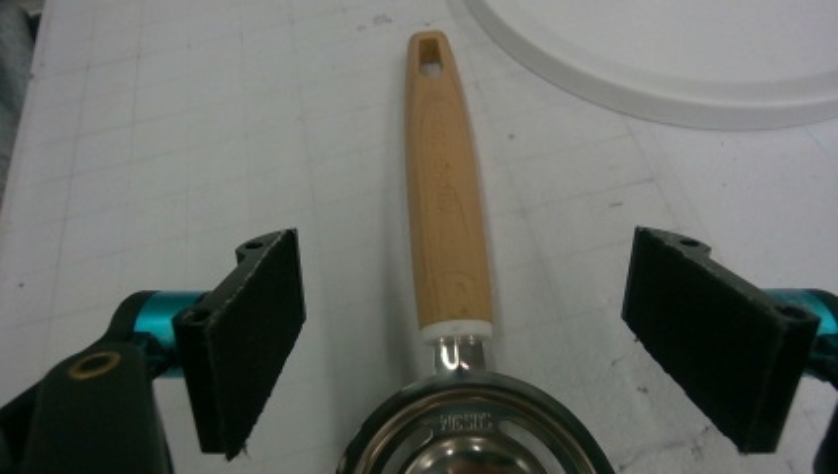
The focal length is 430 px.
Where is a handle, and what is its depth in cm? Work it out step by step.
Location: (443, 186)
Edges: (407, 189), (478, 182)
Apparent size = sqrt((478 - 407)^2 + (189 - 182)^2) = 71 px
Actual size ≈ 2.3 cm
Depth = focal length * actual size / apparent size = 430 * 2.3 / 71 = 13.9 cm
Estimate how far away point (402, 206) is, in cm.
15.1
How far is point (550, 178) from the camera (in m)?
0.151
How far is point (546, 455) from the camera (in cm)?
11.1
